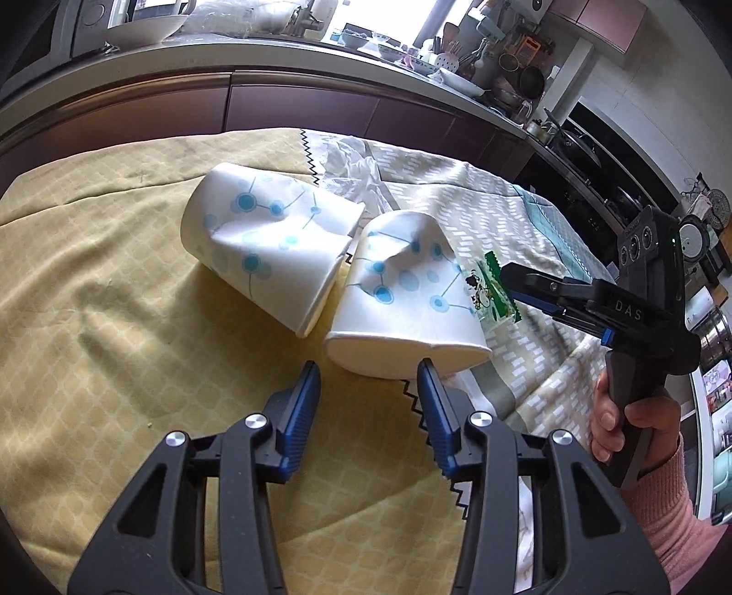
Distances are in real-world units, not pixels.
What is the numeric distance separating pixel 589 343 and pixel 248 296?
323 mm

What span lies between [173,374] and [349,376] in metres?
0.084

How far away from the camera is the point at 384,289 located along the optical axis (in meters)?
0.124

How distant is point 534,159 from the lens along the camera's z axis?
3.617 ft

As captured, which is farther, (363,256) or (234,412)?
(363,256)

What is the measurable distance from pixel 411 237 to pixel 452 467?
0.106 meters

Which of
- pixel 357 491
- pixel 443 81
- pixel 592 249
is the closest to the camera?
pixel 357 491

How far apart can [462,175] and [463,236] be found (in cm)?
13.8

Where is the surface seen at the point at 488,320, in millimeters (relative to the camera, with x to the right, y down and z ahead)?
(78, 16, 174)

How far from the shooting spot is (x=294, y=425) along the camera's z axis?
80mm

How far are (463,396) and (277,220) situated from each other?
107mm

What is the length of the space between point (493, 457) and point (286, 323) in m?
0.089

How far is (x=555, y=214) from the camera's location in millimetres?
461

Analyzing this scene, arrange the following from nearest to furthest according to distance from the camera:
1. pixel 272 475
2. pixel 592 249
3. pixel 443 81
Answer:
pixel 272 475
pixel 443 81
pixel 592 249

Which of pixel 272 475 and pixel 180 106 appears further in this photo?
pixel 180 106

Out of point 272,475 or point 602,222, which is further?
point 602,222

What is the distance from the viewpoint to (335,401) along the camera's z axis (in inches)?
4.83

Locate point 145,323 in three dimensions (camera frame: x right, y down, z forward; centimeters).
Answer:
(-10.8, 1.3, 10.3)

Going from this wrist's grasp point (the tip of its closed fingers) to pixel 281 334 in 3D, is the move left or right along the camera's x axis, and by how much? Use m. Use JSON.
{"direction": "left", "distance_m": 0.042}

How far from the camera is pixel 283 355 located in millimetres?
126

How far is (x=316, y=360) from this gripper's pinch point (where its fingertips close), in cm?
2.5

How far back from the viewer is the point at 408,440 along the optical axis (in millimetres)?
123

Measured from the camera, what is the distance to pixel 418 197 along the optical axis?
26.7 centimetres

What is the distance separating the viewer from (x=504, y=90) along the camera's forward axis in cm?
125.7

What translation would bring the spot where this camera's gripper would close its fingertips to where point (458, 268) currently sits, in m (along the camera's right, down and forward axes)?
(0.050, -0.050, 0.023)

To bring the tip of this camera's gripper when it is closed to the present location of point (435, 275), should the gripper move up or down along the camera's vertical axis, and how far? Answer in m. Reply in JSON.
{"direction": "up", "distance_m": 0.045}

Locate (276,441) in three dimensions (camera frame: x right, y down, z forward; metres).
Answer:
(-0.028, 0.043, 0.072)
